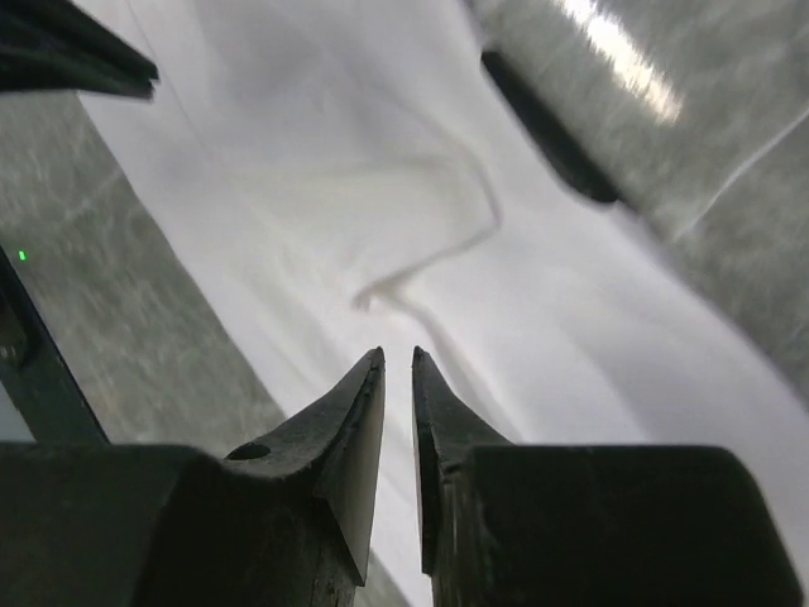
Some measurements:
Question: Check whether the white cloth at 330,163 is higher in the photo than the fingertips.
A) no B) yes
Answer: B

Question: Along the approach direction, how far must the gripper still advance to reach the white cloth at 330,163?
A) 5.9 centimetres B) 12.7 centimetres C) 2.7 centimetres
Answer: B

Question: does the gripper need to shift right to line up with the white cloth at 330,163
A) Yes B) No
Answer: B

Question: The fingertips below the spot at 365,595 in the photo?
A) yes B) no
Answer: B

